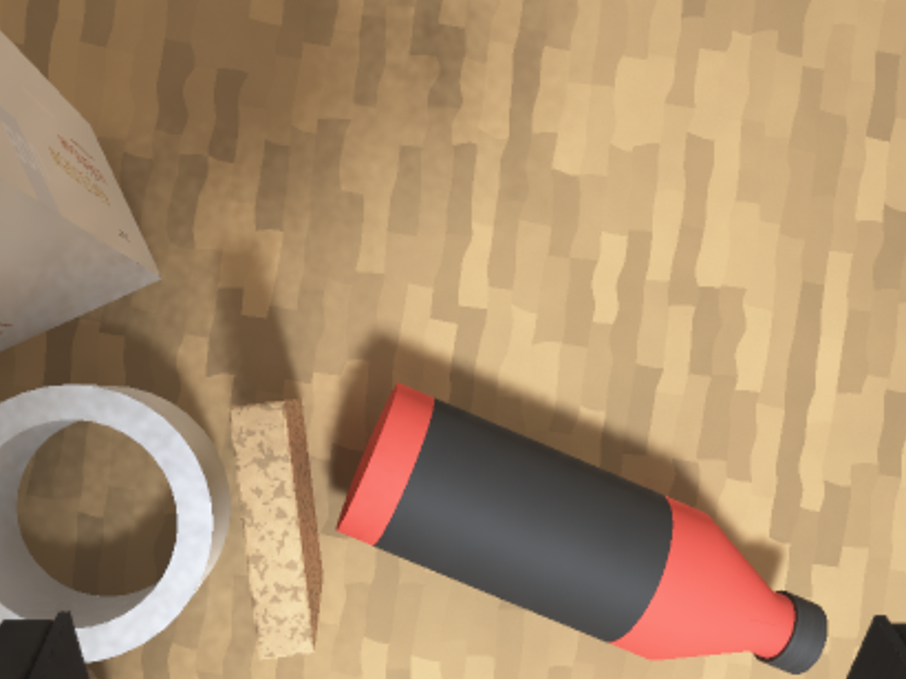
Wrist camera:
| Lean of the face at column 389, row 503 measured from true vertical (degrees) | 69 |
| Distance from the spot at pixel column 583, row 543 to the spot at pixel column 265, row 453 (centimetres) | 12.2 |
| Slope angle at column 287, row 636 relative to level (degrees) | 0 |
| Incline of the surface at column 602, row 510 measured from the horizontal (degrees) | 33 |
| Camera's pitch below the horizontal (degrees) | 82 |
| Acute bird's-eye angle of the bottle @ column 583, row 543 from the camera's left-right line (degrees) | 23 |
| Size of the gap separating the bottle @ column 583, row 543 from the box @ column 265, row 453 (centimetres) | 0.9 |
